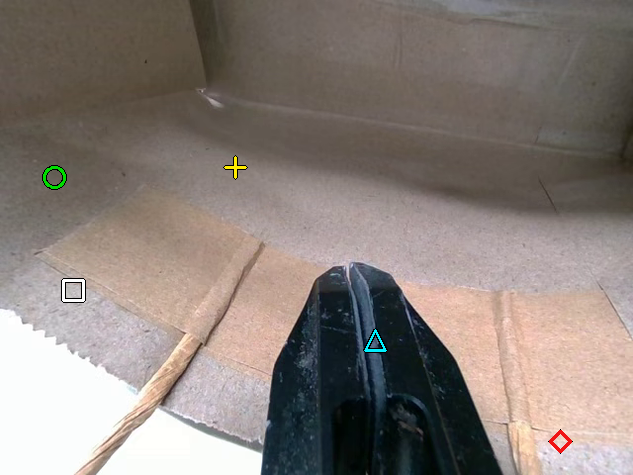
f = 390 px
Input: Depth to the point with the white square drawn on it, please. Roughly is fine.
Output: About 5 inches
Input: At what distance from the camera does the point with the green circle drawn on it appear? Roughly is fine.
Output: About 6 inches
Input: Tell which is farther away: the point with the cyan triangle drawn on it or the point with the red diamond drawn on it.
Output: The point with the red diamond drawn on it
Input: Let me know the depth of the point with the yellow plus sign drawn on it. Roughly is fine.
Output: About 8 inches
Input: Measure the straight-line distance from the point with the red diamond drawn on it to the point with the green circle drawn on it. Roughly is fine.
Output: About 7 inches
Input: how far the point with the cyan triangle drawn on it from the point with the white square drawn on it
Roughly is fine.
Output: About 4 inches
